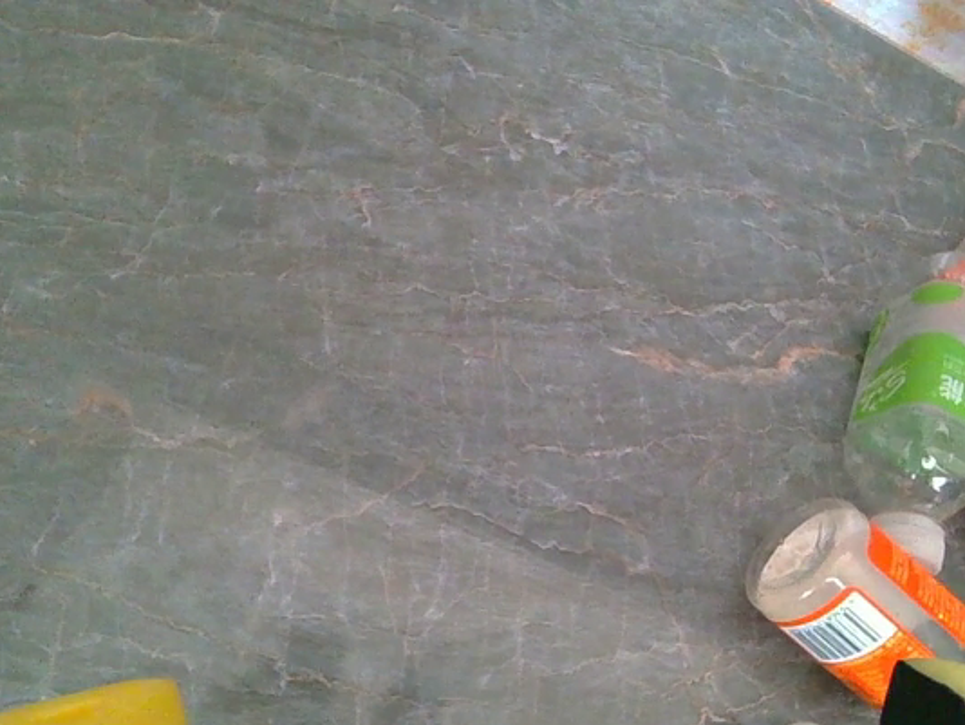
Prompt: If the gripper must move away from the green-labelled bottle at x=929, y=380, should it shift left or right in this view?
Response: left

Prompt: Hit the orange-labelled bottle at x=866, y=606 from its left side, as seen in the image: would it move toward the picture's middle?
Response: no

